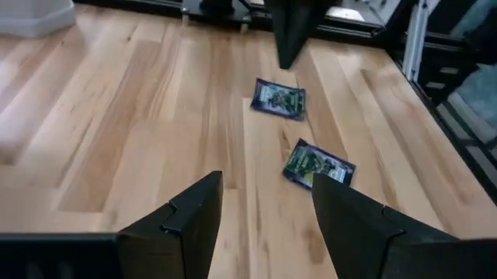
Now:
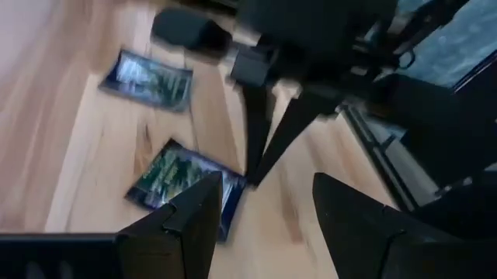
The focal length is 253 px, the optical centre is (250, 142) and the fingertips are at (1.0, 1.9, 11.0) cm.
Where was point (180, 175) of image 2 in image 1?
[311, 162]
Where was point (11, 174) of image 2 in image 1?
[223, 162]
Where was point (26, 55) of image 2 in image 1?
[209, 90]
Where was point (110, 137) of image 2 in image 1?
[264, 139]
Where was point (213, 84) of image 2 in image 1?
[320, 98]
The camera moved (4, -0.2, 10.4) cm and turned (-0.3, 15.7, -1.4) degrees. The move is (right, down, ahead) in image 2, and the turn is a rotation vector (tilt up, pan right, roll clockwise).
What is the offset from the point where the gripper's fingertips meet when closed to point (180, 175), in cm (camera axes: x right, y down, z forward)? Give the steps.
Match in image 1: (311, 162)
Lens distortion: small
Without the rotation = (311, 162) rotated by (0.3, -15.7, 1.4) degrees = (240, 161)
Shift in x = 240 − 180 = 60 px
Pixels from centre = 240 − 250 = -10 px
Depth = (focal length × move right − pixels from centre × move ahead) ÷ shift = (253 × 4 − (-10) × 10.4) ÷ 60 = (1012 − (-104)) ÷ 60 = 1116 ÷ 60 = 18.6 cm
Right of the camera = (x − centre x) × depth ÷ focal length = (180 − 250) × 18.6 ÷ 253 = -5.1 cm
Down from the camera = (y − centre y) × depth ÷ focal length = (175 − 142) × 18.6 ÷ 253 = 2.4 cm
From the fingertips = (right, down, depth) − fingertips = (-5.1, 2.4, 18.6) − (1.0, 1.9, 11.0) = (-6.1, 0.5, 7.6) cm
If I closed now, would that point be between the fingertips? no
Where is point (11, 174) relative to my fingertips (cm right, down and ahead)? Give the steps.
Match in image 1: (223, 162)
Lens distortion: small
Without the rotation = (223, 162) rotated by (0.3, -15.7, 1.4) degrees = (148, 160)
Shift in x = 148 − 11 = 137 px
Pixels from centre = 148 − 250 = -102 px
Depth = (focal length × move right − pixels from centre × move ahead) ÷ shift = (253 × 4 − (-102) × 10.4) ÷ 137 = (1012 − (-1060.8)) ÷ 137 = 2072.8 ÷ 137 = 15.1 cm
Right of the camera ≈ -14.5 cm
Down from the camera ≈ 2.0 cm
From the fingertips = (right, down, depth) − fingertips = (-14.5, 2.0, 15.1) − (1.0, 1.9, 11.0) = (-15.5, 0.1, 4.1) cm
If I closed now, would that point be between the fingertips? no
